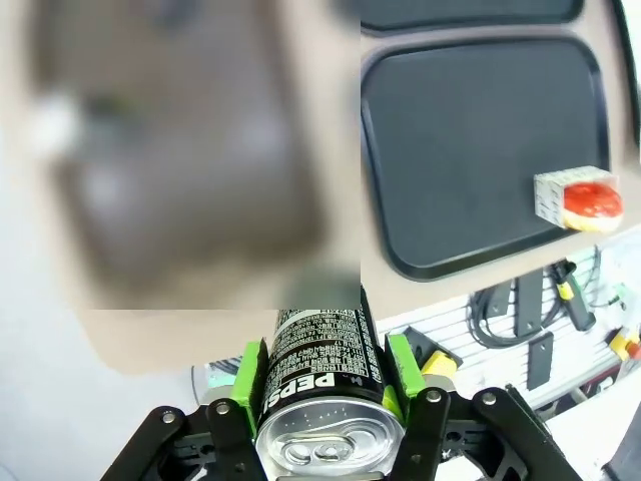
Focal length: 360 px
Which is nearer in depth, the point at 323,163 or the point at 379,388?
point at 379,388

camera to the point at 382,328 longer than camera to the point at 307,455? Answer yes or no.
Yes

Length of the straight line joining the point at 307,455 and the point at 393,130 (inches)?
12.6

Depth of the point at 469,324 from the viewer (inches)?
24.4

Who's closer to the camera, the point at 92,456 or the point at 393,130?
point at 393,130

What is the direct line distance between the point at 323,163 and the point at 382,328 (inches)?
13.8

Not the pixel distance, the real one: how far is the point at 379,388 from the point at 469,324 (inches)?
22.8

